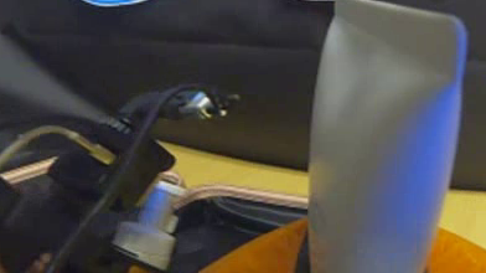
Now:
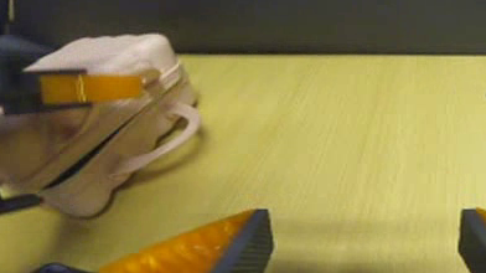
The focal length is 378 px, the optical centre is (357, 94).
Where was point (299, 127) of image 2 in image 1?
out of view
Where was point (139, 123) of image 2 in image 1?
out of view
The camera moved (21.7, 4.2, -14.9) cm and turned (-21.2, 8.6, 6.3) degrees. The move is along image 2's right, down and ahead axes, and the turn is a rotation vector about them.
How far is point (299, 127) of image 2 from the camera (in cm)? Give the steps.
In image 1: out of view, so can't triangulate
Depth ≈ 45.7 cm
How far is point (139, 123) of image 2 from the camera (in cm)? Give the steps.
In image 1: out of view, so can't triangulate
Depth ≈ 38.3 cm
